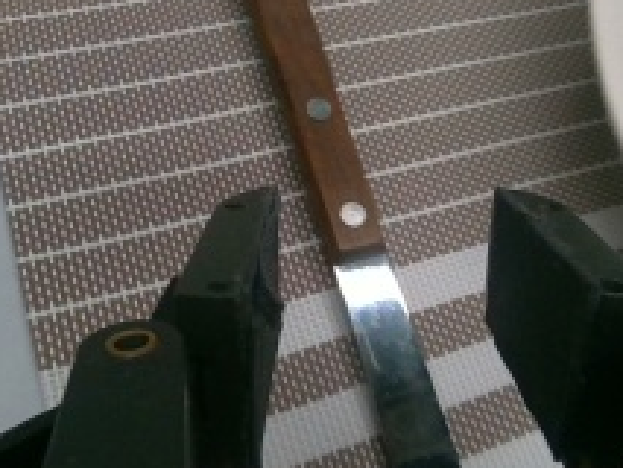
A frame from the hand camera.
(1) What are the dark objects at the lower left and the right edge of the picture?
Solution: Black gripper jaws
(2) Where along the depth axis is the brown wooden handle located at column 331, row 156, counting from the camera? Answer in a sentence.
Solution: The camera is 15.7cm from the brown wooden handle located at column 331, row 156.
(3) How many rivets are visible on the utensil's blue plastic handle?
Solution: The handle is brown and wooden rather than blue plastic, and two rivets are visible on it.
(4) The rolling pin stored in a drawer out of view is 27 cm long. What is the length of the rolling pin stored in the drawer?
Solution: The rolling pin is 27 cm long.
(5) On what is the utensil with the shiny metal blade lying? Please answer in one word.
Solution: Mat
